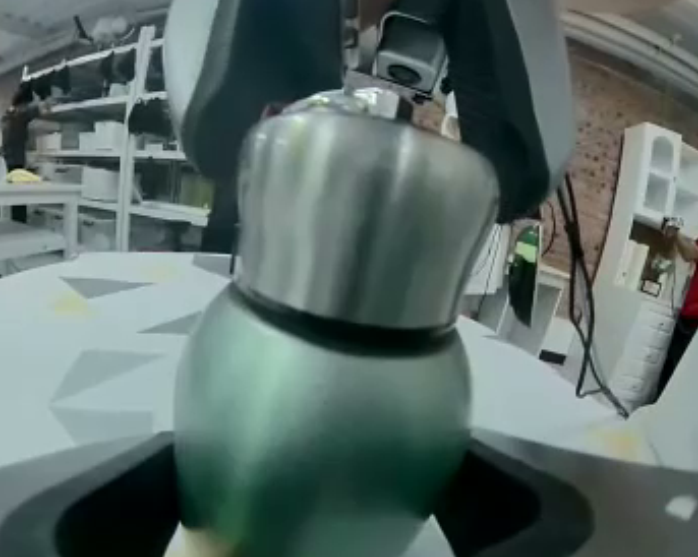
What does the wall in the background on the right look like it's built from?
It looks like it's made of brick.
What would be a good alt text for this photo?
Close-up of a green container with a shiny silver top between gripper fingers, in a room with white shelves.
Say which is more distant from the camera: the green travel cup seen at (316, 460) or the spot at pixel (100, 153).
Between the spot at pixel (100, 153) and the green travel cup seen at (316, 460), the one that lies farther from the camera is the spot at pixel (100, 153).
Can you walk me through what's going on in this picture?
A rounded green container with a silver top is right in front of the camera, with dark gripper fingers on either side of it. Behind it is a pale table with grey and yellow shapes, and dark robotic equipment rises above. The room beyond has white shelving, cabinets and a brick wall.
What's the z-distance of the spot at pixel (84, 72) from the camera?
The spot at pixel (84, 72) sits 1.801 meters from the camera.
